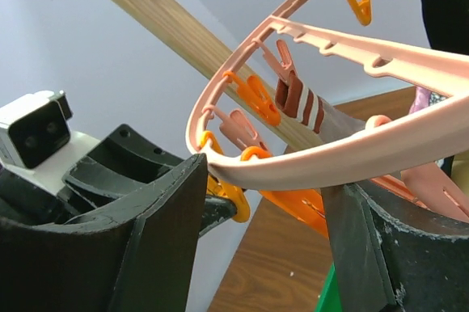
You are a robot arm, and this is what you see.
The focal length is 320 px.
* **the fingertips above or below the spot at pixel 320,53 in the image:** below
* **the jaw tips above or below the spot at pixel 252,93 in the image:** below
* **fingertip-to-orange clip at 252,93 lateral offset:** left 1.1 centimeters
